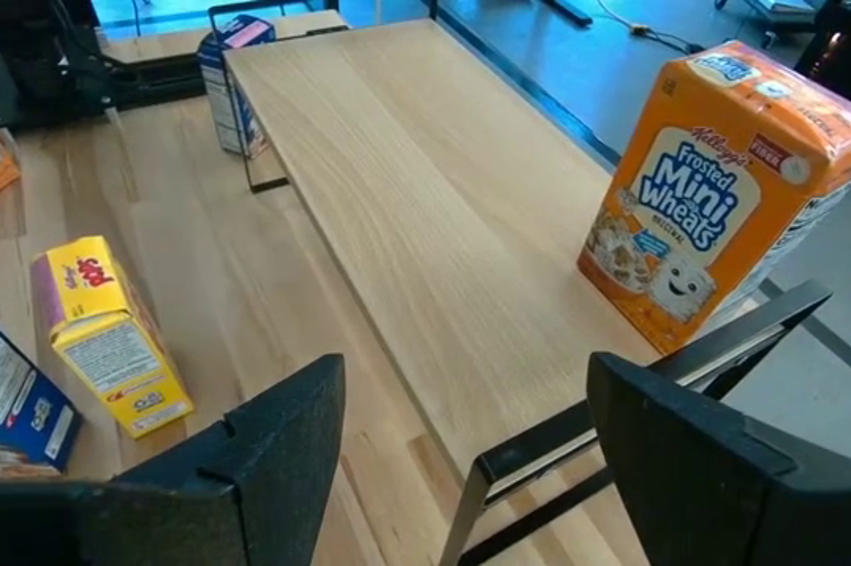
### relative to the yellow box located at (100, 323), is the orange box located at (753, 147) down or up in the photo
Up.

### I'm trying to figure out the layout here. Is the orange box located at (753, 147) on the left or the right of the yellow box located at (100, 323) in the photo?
Right.

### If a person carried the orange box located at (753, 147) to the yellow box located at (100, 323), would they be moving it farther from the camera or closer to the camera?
Farther.

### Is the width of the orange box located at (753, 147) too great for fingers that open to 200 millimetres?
No.

